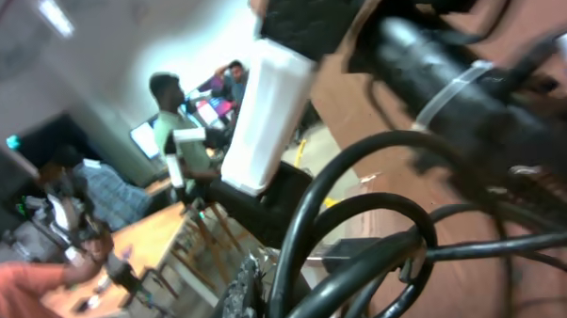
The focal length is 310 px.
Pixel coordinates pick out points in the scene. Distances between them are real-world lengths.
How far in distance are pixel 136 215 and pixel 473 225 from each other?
106.15 inches

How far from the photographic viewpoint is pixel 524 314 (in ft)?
1.64

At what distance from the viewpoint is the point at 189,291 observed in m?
2.91

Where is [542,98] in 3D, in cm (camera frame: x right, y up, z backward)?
(14.3, 3.3, -17.0)

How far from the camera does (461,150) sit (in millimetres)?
185

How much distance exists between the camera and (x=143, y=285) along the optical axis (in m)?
1.47

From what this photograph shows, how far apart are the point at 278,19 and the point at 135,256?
1.99 m

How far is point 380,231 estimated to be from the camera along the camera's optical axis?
83.1cm

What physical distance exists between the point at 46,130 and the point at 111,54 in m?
1.55

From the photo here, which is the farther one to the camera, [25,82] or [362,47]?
[25,82]

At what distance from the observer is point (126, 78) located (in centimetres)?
440.7

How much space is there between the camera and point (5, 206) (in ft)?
12.30

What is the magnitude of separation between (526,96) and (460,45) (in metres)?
0.05

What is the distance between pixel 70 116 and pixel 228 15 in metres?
2.97

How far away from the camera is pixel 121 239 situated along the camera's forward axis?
2313 millimetres

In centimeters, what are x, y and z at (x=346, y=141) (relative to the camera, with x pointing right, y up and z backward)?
(19.5, 5.4, -95.9)

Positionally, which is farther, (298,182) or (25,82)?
(25,82)

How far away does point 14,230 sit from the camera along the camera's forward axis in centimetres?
365.5

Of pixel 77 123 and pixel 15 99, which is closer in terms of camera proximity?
pixel 15 99

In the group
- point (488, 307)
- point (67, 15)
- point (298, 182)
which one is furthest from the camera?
point (67, 15)

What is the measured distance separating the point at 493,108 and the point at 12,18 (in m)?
5.43

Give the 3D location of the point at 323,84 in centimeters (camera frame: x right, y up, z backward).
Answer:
(11.5, 21.6, -88.7)

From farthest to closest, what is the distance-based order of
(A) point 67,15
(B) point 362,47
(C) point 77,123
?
(C) point 77,123 > (A) point 67,15 > (B) point 362,47
